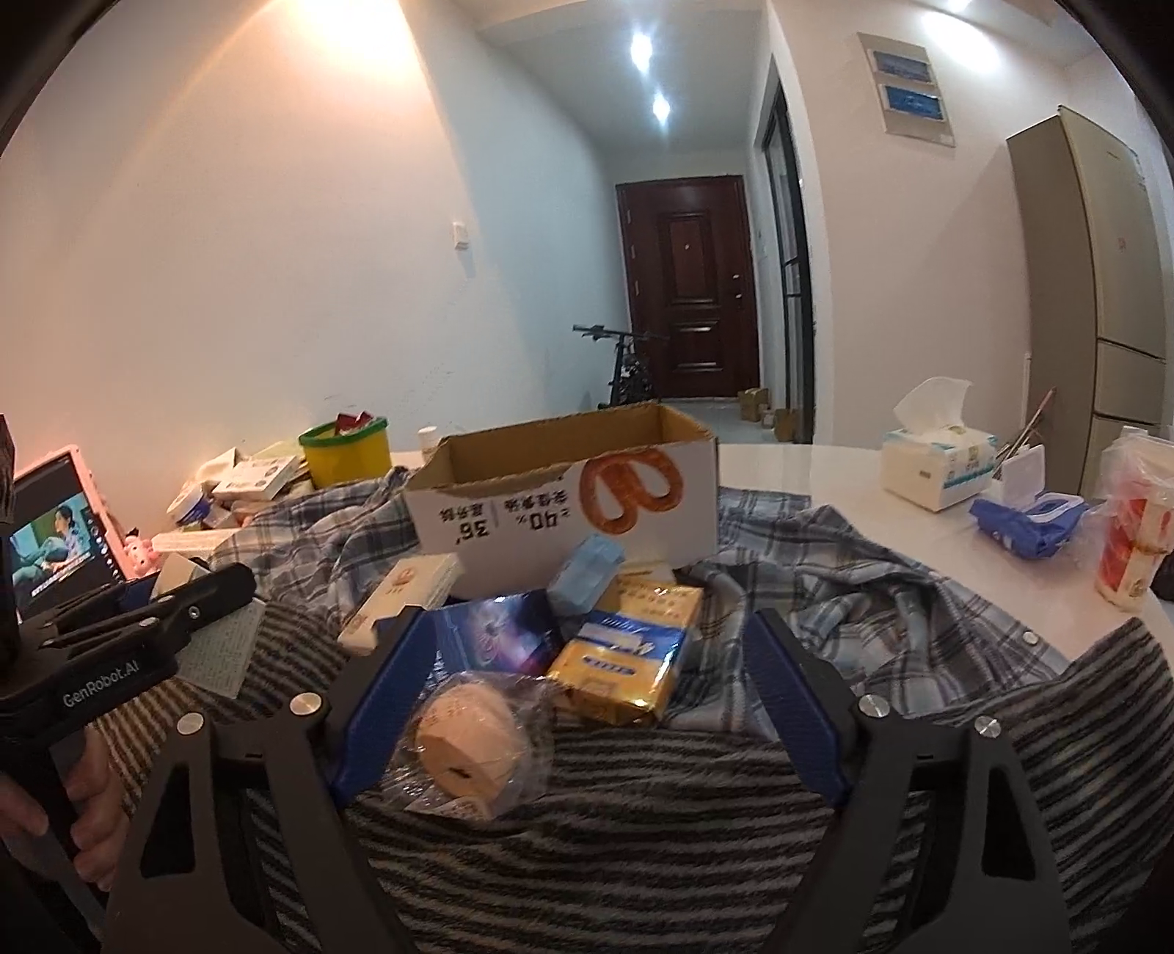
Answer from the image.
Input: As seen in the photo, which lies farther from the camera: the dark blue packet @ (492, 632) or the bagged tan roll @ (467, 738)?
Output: The dark blue packet.
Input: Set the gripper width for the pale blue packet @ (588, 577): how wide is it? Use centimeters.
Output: 2.5 cm.
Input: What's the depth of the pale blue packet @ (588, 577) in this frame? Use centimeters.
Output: 22.1 cm.
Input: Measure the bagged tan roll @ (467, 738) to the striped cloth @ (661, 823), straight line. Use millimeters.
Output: 74 mm.
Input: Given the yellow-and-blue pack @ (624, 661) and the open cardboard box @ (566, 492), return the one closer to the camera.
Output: The yellow-and-blue pack.
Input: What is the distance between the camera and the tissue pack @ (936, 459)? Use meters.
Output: 0.344 m.
